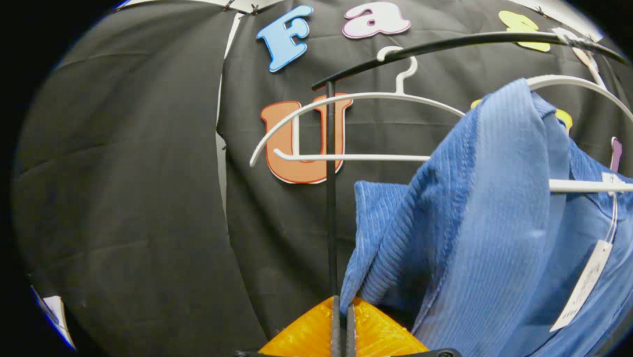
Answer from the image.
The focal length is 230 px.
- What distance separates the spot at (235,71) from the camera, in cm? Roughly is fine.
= 70
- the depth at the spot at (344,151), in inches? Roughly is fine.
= 22
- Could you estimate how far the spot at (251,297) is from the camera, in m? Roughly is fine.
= 0.75
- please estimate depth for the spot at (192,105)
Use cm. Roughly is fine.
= 62
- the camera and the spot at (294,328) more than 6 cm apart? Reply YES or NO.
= YES
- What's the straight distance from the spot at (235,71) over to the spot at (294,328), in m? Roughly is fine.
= 0.87
